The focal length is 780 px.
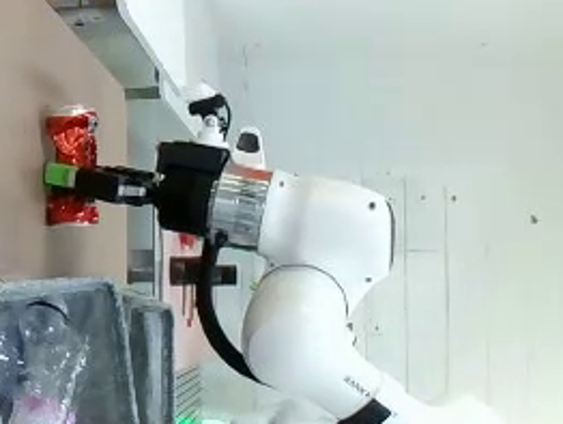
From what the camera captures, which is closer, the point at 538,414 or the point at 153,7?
the point at 153,7

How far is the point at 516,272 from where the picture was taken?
11.577ft

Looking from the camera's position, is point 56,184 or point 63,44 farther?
point 63,44

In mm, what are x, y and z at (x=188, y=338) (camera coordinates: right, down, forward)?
(-273, 374, 2271)

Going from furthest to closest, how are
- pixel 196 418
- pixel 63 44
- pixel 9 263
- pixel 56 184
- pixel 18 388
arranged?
pixel 196 418 > pixel 63 44 > pixel 56 184 > pixel 9 263 > pixel 18 388

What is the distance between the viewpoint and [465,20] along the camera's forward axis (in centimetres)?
328.3

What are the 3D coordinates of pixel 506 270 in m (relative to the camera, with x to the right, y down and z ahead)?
(1.053, 0.251, 3.536)

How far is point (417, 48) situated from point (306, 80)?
0.563 meters

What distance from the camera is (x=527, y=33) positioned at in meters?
3.344

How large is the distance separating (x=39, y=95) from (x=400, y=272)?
2.970m

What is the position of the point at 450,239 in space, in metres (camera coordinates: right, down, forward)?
(0.791, 0.119, 3.590)

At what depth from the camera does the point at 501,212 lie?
11.724ft

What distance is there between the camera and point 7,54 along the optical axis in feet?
2.191

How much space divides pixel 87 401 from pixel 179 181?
0.737 ft

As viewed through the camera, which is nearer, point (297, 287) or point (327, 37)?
point (297, 287)

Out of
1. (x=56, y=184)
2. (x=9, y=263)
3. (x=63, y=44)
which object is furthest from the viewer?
(x=63, y=44)

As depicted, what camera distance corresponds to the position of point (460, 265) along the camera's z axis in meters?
3.567

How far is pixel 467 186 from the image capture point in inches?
142.21

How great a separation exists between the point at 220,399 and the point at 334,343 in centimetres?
291.4

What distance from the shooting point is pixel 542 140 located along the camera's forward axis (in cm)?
358.8

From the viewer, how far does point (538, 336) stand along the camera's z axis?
347.1 centimetres

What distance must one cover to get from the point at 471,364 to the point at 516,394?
259mm

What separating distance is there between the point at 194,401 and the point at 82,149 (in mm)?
1985
